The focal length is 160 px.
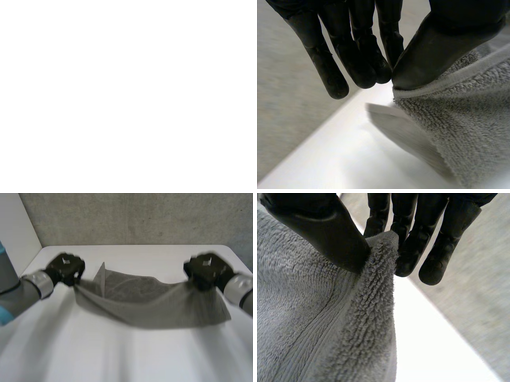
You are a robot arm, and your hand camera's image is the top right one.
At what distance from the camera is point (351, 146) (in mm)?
363

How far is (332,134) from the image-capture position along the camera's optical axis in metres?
0.467

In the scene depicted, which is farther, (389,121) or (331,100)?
(331,100)

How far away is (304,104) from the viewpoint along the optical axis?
0.550 meters

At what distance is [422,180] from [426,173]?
1.1 cm

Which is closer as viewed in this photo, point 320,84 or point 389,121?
point 389,121

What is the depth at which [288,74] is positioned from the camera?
0.516 m

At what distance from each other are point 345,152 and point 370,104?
0.172m

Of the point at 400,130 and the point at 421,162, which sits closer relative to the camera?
the point at 421,162

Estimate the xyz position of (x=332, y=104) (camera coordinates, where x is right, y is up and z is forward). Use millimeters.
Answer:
(-201, -36, 605)

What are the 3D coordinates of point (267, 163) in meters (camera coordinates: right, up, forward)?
(-0.377, -0.221, 0.498)

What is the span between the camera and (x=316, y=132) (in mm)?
557

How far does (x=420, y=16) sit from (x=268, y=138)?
88.7 cm

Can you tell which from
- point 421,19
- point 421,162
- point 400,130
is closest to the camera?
point 421,162

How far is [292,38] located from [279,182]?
17.42 inches

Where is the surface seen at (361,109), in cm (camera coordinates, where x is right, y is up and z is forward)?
(-7.0, -4.2, 49.9)

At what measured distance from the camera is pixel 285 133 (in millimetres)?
521

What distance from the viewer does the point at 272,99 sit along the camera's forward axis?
495 mm

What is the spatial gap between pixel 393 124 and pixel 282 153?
1.401 ft

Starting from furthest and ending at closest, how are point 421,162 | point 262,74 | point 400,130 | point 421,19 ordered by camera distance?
point 421,19 > point 262,74 > point 400,130 > point 421,162

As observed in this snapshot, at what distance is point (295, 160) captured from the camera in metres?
0.470

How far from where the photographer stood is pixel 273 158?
0.505 m

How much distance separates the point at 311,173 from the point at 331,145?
7.9 cm
